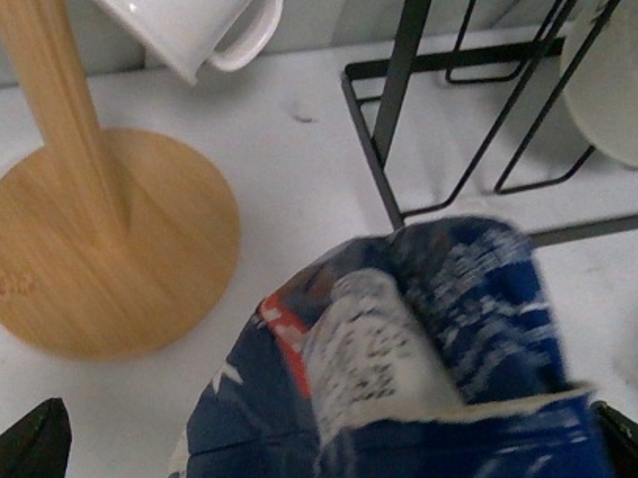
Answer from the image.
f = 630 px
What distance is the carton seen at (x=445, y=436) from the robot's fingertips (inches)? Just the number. 1.9
